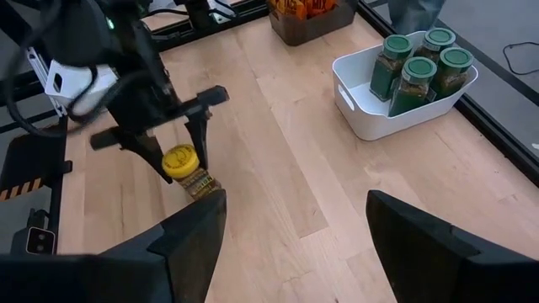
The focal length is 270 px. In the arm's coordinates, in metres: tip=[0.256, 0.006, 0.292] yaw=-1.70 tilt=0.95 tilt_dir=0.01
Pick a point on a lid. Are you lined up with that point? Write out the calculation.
Lid: at (397, 43)
Spot straight below the gripper: (321, 289)
Error right in the picture ≈ 0.155 m
Error up in the picture ≈ 0.335 m
Picture right, in the arm's axes = (cos(yaw), sin(yaw)) = (cos(-1.70), sin(-1.70)) = (-0.129, -0.992)
Picture up, in the arm's axes = (-sin(yaw), cos(yaw)) = (0.992, -0.129)
Move = error right · picture right + error up · picture up = 0.155 · (-0.129, -0.992) + 0.335 · (0.992, -0.129) = (0.312, -0.197) m
Target = tip + move = (0.256, 0.006) + (0.312, -0.197) = (0.568, -0.191) m
Length of the move = √(0.312² + (-0.197)²) = 0.369 m
Lined up (within 0.02 m)? 0.369 ≥ 0.02, so no
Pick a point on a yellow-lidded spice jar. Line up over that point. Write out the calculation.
Yellow-lidded spice jar: at (180, 163)
Spot straight below the gripper: (321, 289)
Error right in the picture ≈ -0.163 m
Error up in the picture ≈ 0.136 m
Picture right, in the arm's axes = (cos(yaw), sin(yaw)) = (cos(-1.70), sin(-1.70)) = (-0.129, -0.992)
Picture up, in the arm's axes = (-sin(yaw), cos(yaw)) = (0.992, -0.129)
Move = error right · picture right + error up · picture up = -0.163 · (-0.129, -0.992) + 0.136 · (0.992, -0.129) = (0.156, 0.144) m
Target = tip + move = (0.256, 0.006) + (0.156, 0.144) = (0.412, 0.150) m
Length of the move = √(0.156² + 0.144²) = 0.212 m
Lined up before moving (within 0.02 m)? 0.212 ≥ 0.02, so no
